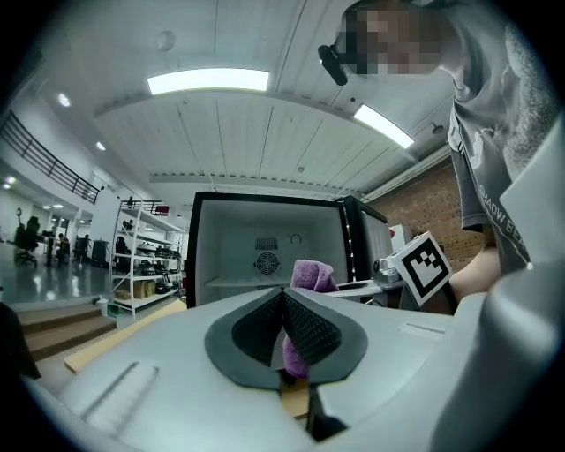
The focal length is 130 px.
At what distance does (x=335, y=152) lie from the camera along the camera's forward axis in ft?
7.062

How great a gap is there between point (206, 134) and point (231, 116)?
0.541 metres

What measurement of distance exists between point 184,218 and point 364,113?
4889 mm

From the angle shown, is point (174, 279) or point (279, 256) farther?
point (174, 279)

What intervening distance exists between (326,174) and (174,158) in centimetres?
318.4

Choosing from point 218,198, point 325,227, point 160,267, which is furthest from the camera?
point 160,267

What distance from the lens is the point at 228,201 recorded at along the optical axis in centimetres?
30.7

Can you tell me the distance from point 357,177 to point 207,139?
10.682ft

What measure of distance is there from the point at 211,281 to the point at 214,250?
97 mm

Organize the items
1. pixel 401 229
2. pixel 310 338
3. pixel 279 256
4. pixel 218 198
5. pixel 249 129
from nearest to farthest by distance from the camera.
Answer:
1. pixel 310 338
2. pixel 218 198
3. pixel 279 256
4. pixel 249 129
5. pixel 401 229

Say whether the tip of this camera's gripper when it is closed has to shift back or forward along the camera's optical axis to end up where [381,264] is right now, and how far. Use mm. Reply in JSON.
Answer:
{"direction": "forward", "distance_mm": 59}

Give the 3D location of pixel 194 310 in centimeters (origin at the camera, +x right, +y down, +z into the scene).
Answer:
(-5.4, 5.4, 6.6)

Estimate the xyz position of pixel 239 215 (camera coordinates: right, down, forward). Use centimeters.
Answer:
(-12.2, -2.4, 38.2)

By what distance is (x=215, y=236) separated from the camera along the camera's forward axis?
0.387m

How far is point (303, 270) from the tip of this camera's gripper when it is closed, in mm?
95

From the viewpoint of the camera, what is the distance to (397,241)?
2.113 meters

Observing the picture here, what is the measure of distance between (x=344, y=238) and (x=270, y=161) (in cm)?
245.3

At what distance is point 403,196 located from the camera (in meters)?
2.476

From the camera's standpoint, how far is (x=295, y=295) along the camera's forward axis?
0.306 feet

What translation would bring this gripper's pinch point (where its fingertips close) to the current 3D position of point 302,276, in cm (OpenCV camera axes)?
(2.5, 2.8, 8.5)

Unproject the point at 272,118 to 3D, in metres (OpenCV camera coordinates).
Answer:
(-0.120, -1.434, 1.536)

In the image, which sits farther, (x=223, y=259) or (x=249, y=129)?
(x=249, y=129)

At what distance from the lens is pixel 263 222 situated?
1.468 ft

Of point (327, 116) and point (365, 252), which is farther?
point (327, 116)

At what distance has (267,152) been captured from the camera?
85.64 inches

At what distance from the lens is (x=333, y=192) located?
3.427m

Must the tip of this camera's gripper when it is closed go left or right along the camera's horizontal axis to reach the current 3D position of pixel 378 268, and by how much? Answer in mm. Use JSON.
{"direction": "right", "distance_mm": 140}
